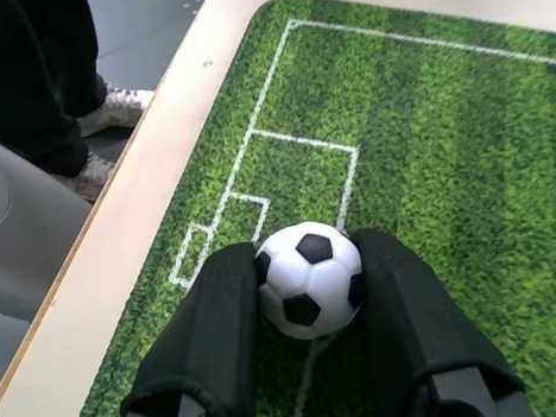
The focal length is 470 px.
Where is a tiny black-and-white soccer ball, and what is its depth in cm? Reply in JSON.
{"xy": [309, 279], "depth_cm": 8.2}
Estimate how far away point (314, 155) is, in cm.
12.5
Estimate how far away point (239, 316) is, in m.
0.07
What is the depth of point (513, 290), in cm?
10.3
